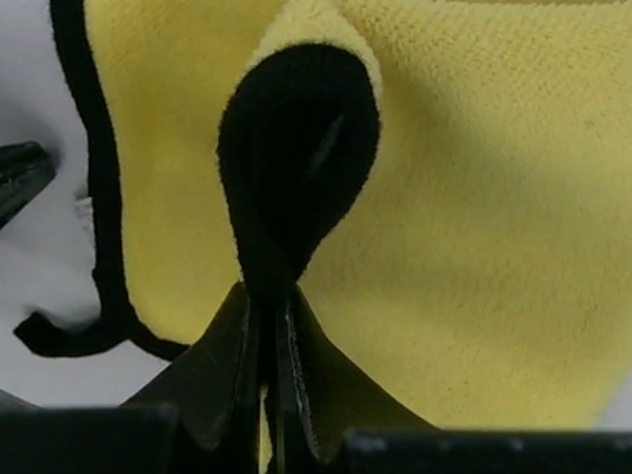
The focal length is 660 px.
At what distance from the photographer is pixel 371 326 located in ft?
0.61

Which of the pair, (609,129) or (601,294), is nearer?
(609,129)

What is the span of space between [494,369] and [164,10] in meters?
0.13

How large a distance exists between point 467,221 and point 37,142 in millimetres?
132

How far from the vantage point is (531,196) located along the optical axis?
6.42 inches

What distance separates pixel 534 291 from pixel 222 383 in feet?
0.38

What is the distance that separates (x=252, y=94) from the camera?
0.11 m

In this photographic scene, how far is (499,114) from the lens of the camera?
14.8 cm

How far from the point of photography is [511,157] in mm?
156

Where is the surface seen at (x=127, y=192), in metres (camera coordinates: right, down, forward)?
(-0.058, -0.013, 0.197)

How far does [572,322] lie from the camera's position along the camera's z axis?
18.2 cm

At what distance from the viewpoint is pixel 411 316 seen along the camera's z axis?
186 millimetres

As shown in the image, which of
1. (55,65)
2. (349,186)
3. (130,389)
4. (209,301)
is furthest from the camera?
(130,389)

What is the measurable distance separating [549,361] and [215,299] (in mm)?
103

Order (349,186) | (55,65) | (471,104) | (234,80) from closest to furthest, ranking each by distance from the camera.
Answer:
1. (349,186)
2. (471,104)
3. (234,80)
4. (55,65)

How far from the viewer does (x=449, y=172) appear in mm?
160

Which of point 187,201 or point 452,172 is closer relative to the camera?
point 452,172

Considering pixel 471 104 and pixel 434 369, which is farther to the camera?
pixel 434 369

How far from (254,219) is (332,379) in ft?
0.13

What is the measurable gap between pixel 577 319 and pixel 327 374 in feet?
0.37

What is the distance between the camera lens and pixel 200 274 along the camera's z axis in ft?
0.69

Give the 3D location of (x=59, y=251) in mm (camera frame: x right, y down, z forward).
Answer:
(-92, 5, 230)

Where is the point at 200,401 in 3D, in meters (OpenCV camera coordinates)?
(-0.014, 0.020, 0.081)
